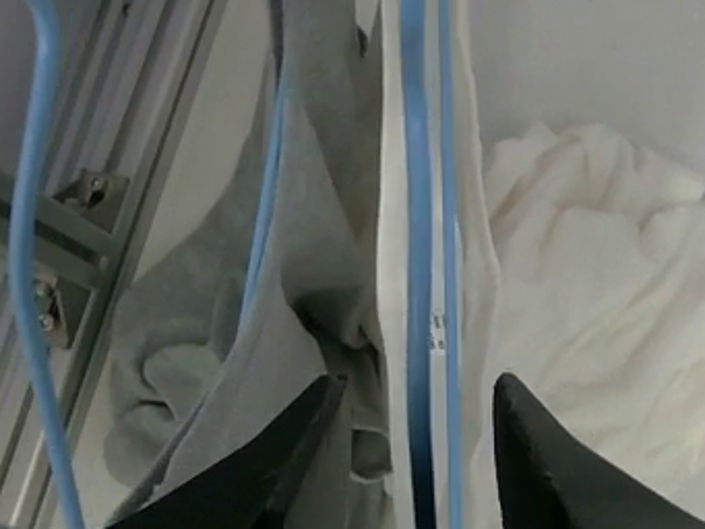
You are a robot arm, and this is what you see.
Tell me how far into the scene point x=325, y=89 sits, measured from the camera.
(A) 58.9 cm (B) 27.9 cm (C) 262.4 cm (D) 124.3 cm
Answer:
B
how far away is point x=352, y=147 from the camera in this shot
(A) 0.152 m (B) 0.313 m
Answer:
B
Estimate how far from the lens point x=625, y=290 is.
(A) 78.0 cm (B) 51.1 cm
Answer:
B
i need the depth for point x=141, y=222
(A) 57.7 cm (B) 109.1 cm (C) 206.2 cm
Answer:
A
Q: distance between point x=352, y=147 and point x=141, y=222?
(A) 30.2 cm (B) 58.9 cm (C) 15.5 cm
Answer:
A
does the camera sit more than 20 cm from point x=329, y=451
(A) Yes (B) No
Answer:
B
